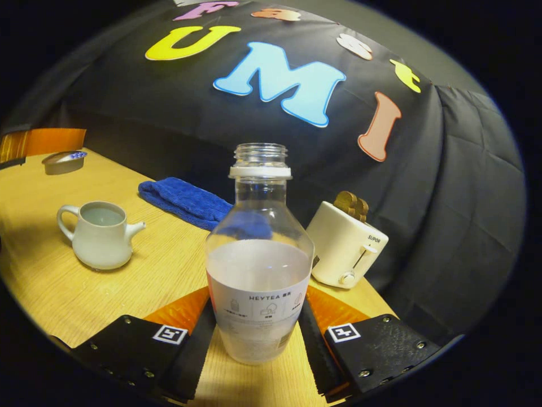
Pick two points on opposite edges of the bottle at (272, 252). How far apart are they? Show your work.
True span ≈ 5.4 cm
Opposite edges: (206, 257), (313, 249)
Apparent span = √((313 - 206)² + (257 - 249)²) = 107 px
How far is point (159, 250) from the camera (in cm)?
24.7
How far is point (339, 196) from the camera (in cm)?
40.7
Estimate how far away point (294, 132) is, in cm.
44.0
